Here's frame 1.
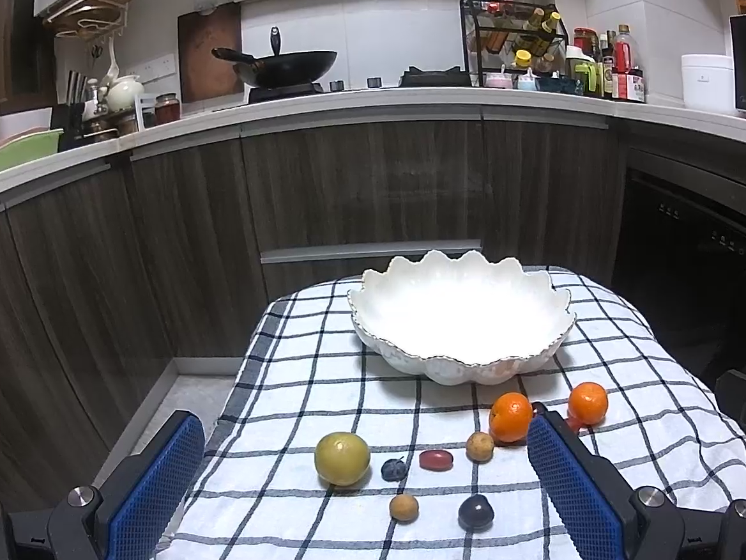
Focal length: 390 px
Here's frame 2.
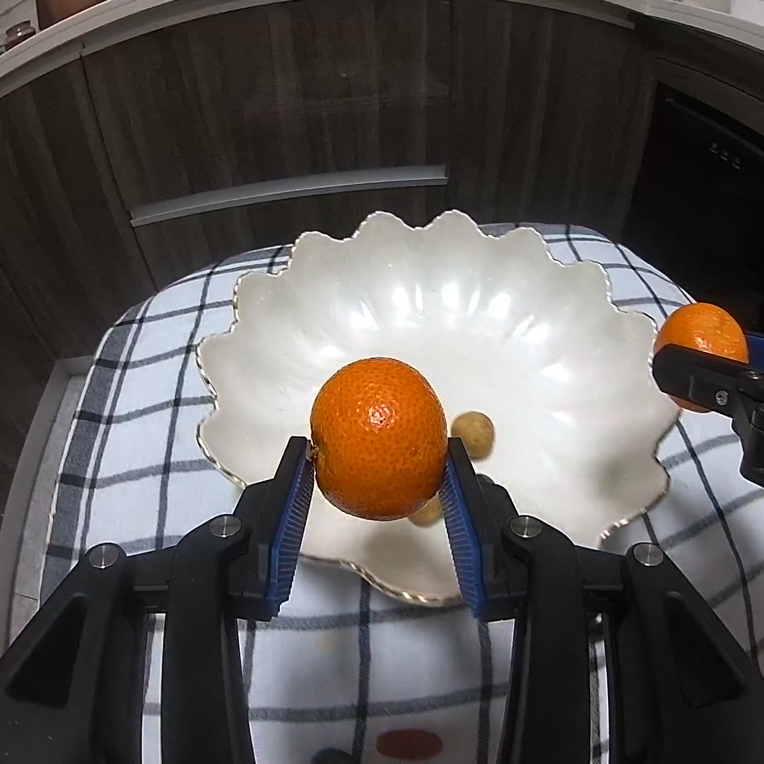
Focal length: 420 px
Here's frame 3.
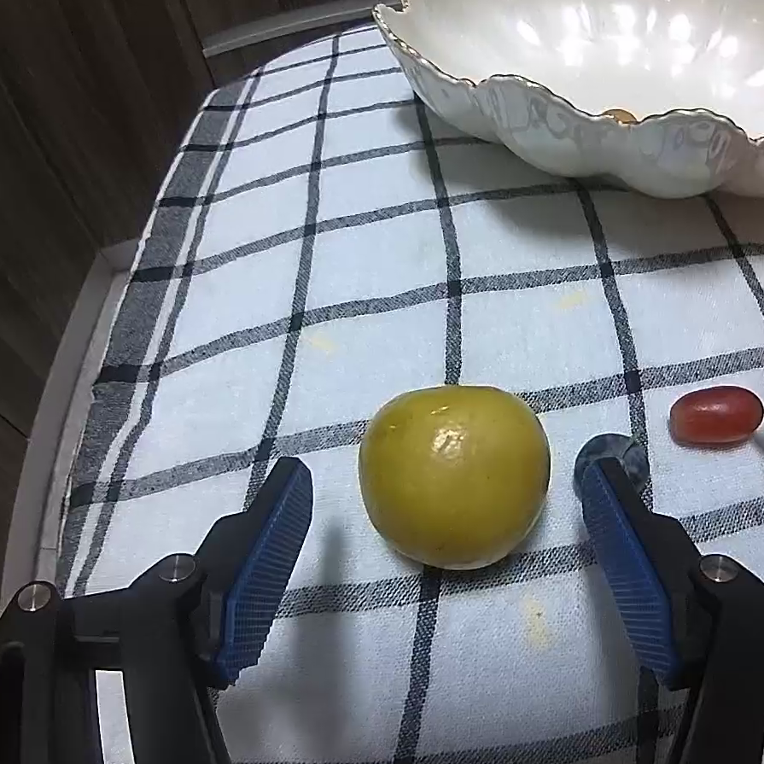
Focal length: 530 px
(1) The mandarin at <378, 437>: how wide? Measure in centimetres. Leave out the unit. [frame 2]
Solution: 3.5
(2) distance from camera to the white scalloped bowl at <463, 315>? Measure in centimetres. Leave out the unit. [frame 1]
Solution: 54.3
